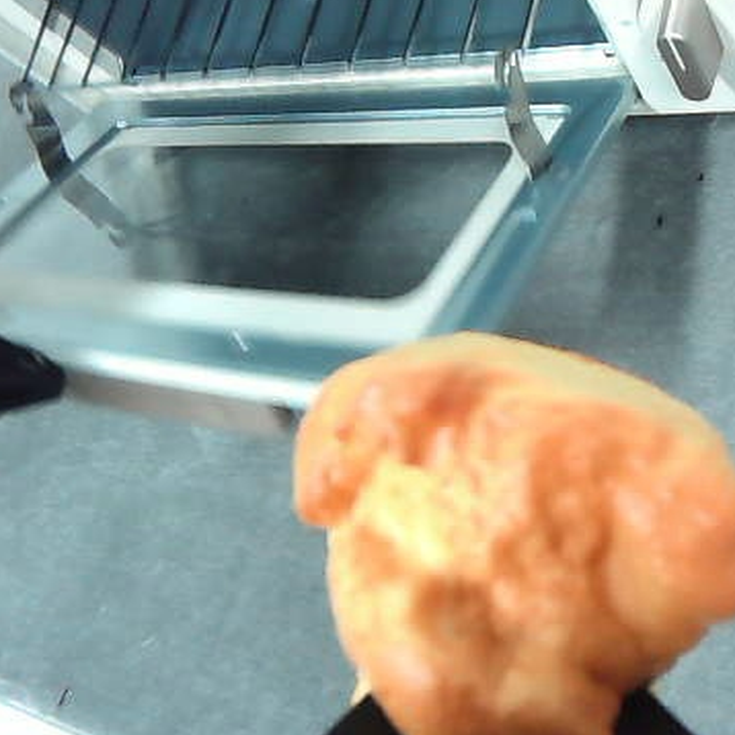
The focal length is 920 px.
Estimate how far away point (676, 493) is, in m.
0.09
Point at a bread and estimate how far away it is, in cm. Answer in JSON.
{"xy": [524, 545], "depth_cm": 8.5}
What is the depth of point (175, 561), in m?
0.41
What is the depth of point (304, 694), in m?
0.37
